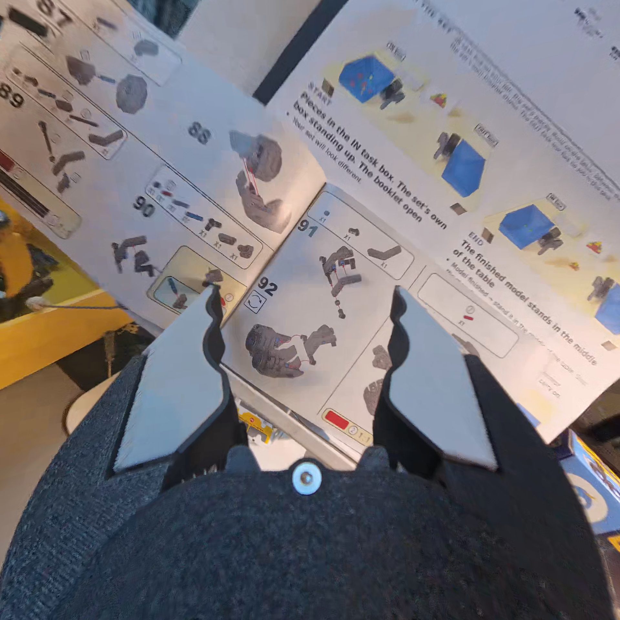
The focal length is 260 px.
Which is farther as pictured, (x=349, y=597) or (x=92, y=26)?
(x=92, y=26)

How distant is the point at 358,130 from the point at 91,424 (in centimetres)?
18.2

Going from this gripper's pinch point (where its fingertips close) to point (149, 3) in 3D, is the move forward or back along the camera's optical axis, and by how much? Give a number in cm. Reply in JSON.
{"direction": "forward", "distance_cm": 334.1}

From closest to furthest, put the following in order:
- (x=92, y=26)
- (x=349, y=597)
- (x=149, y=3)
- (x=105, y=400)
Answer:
(x=349, y=597), (x=105, y=400), (x=92, y=26), (x=149, y=3)

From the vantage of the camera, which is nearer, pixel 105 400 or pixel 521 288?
pixel 105 400

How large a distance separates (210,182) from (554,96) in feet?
0.693

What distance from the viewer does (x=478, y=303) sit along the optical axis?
163 mm

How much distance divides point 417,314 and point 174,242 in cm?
13.5

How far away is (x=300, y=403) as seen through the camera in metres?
0.164

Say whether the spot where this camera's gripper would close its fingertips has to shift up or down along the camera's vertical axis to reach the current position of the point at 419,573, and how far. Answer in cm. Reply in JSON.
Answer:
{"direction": "down", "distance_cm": 5.5}

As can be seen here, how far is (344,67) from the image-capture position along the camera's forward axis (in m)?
0.153

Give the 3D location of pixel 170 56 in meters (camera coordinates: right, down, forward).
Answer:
(-0.076, -0.138, 0.142)

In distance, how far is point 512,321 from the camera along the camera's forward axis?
166 millimetres

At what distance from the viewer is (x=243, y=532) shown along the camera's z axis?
4.4 cm

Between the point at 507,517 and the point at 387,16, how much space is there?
0.236m

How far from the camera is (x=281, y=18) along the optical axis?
154mm

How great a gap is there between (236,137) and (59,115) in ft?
0.316

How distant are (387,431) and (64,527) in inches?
2.83

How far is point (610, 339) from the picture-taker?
168 mm

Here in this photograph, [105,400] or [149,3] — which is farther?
[149,3]

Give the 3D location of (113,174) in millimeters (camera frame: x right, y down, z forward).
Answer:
(-110, -76, 146)

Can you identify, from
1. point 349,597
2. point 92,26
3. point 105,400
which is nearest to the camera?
point 349,597

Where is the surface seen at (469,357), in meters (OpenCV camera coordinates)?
(0.053, 0.016, 0.086)

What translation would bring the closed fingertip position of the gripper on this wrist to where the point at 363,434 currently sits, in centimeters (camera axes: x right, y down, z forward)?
(3.4, 9.5, 1.5)

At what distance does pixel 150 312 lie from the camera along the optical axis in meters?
0.151

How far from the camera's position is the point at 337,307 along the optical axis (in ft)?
0.521

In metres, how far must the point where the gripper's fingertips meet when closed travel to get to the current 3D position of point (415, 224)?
0.075
